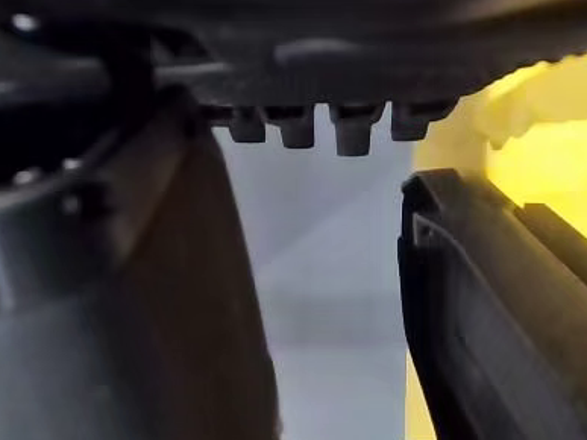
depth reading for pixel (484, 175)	5.7in
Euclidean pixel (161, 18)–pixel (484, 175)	4.7in
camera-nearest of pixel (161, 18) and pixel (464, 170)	pixel (161, 18)
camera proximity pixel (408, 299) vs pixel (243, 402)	pixel (243, 402)
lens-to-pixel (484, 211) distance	5.1in
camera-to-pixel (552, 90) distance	5.1in
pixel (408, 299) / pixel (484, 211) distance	1.4in
